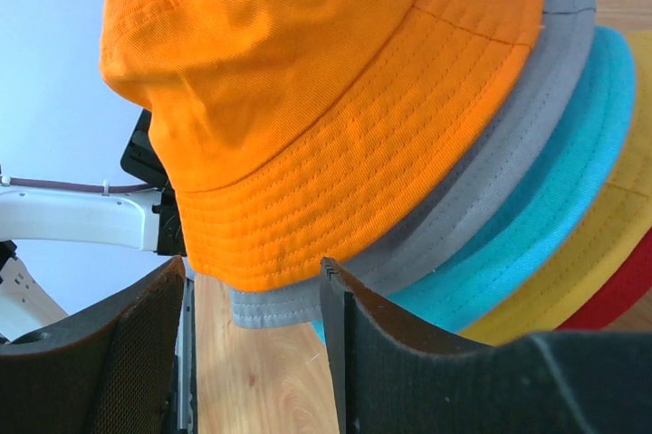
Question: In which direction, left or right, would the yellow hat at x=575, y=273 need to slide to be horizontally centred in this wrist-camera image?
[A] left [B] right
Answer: [A] left

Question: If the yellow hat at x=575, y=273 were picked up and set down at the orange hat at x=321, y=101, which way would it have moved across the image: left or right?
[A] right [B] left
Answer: [B] left

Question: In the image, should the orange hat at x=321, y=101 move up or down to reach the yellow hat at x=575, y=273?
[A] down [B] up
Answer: [A] down

